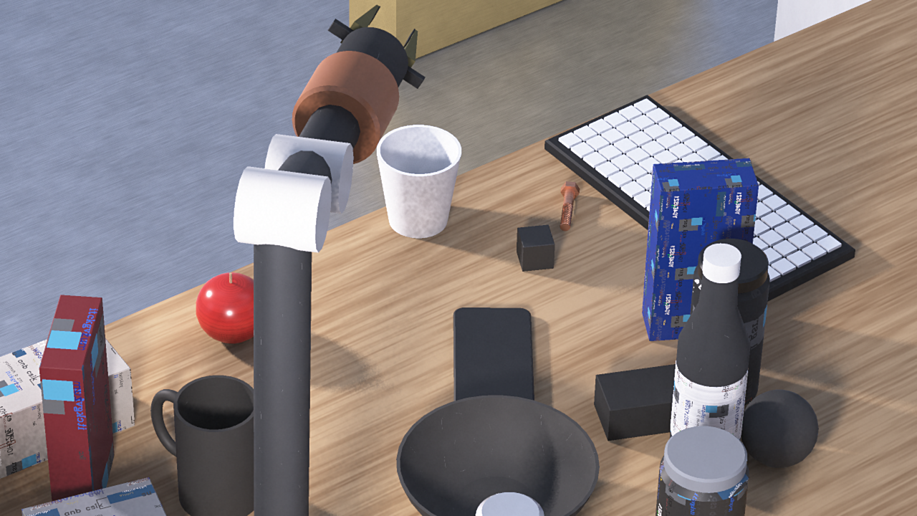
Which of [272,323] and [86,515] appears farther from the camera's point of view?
[86,515]

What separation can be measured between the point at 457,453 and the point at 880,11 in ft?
2.71

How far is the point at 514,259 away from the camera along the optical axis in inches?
107.39

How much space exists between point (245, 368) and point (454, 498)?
25.0 centimetres

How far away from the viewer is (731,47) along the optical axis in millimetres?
4354

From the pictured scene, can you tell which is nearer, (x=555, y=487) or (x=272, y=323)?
(x=272, y=323)

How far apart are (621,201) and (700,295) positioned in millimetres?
396

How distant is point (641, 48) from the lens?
4.35 metres

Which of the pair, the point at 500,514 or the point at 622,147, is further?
the point at 622,147

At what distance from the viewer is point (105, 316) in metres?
3.85

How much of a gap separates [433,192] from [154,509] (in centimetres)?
49.0

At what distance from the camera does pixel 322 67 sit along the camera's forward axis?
2.27 meters

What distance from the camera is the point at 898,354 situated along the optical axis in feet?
8.64

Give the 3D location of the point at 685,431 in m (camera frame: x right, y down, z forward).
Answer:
(0.182, 0.139, 2.350)

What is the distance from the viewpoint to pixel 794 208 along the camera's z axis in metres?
2.77

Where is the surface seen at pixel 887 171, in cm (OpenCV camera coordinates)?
(41.5, -8.4, 284.2)

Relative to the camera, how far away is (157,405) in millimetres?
2458
